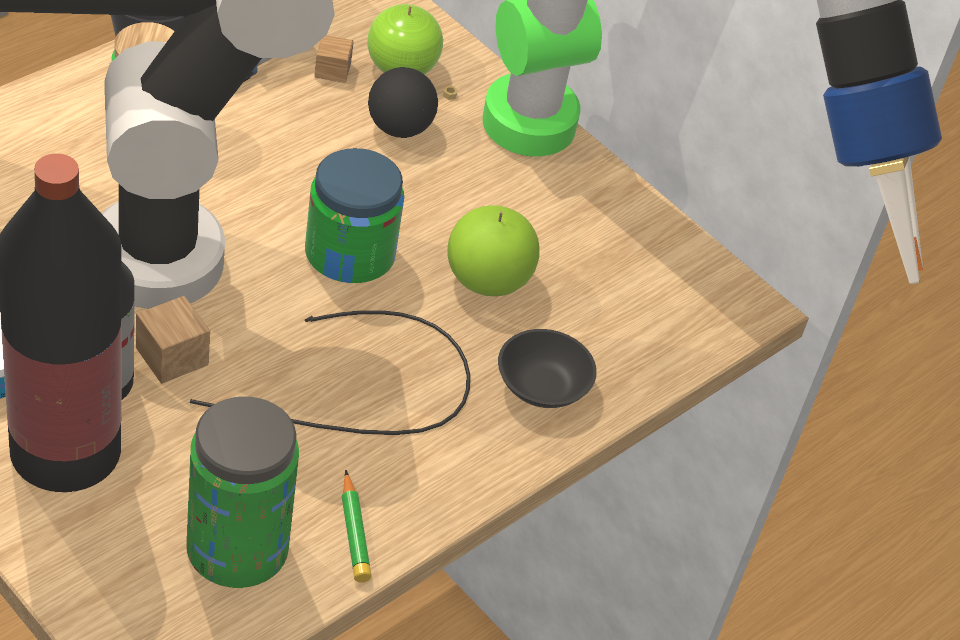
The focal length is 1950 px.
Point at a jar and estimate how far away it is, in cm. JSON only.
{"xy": [354, 215], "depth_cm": 166.7}
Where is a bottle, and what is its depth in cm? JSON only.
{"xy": [61, 333], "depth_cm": 140.1}
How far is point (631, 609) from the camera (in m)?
2.305
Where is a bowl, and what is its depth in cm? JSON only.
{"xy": [546, 368], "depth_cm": 169.1}
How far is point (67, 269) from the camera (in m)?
1.365
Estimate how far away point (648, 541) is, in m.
2.214
